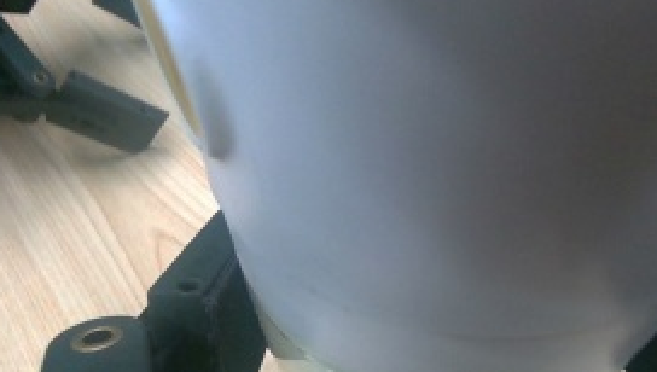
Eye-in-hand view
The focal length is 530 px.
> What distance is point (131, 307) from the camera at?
about 17.2 cm
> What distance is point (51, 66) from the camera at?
about 26.8 cm
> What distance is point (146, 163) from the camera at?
about 21.8 cm
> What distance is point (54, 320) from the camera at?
about 17.4 cm
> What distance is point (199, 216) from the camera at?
about 19.6 cm
